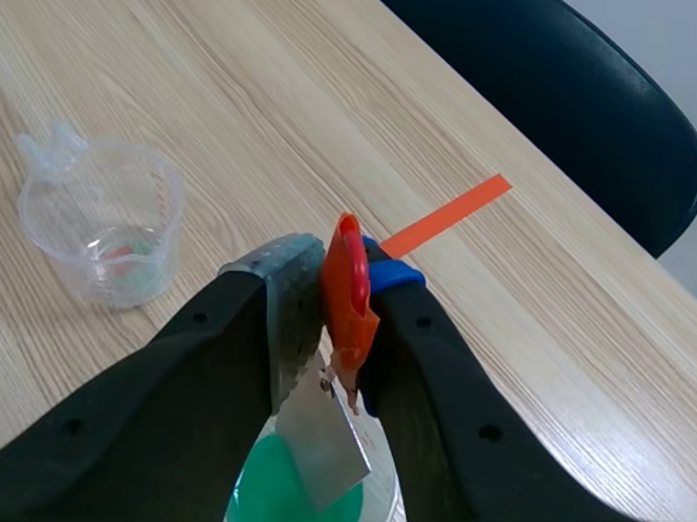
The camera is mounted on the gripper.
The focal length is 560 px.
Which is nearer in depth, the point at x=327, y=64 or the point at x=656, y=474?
The point at x=656, y=474.

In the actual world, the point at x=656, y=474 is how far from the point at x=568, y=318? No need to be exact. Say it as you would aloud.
Five inches.

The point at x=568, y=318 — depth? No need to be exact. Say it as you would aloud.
Eighteen inches.

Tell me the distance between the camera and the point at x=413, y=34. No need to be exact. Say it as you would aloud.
Twenty-four inches.

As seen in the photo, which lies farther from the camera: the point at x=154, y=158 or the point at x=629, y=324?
The point at x=629, y=324.

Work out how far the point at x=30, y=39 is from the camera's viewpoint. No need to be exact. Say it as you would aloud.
Twenty inches.

